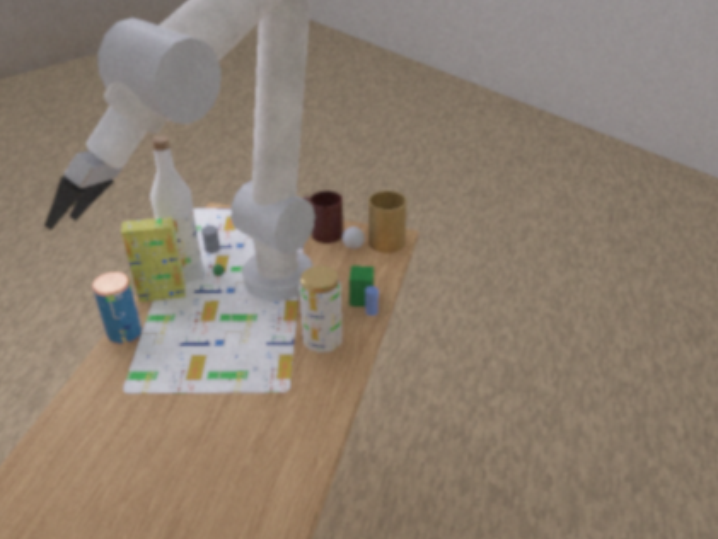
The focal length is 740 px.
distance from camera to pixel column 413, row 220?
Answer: about 2.92 metres
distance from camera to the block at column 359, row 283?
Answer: about 1.42 metres
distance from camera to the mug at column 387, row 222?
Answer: about 1.56 metres
